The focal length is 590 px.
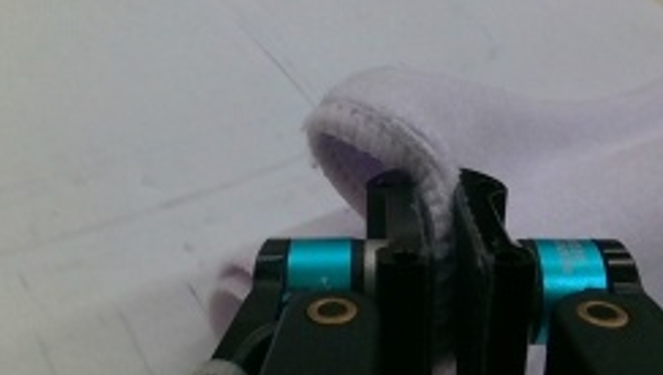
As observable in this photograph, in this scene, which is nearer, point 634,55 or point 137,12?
point 137,12

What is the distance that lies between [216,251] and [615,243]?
0.400 ft

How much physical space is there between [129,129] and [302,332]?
0.530 feet

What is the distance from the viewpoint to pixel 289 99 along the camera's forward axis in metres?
0.241

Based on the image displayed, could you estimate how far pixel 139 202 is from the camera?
0.187 meters

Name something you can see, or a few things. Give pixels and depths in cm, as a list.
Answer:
- stitched hem [368, 129]: 11.5 cm

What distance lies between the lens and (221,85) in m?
0.238

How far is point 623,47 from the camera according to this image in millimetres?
355

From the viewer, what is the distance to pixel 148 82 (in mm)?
229

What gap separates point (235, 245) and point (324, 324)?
0.117 metres

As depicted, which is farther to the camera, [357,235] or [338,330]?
[357,235]

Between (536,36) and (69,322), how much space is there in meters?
0.289

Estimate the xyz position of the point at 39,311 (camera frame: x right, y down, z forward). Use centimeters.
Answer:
(-7.4, 3.2, 15.5)

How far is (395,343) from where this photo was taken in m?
0.081

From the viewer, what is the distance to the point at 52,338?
0.494 ft

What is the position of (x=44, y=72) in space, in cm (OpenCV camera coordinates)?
(-10.4, -4.2, 22.2)

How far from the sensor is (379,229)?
0.095 metres
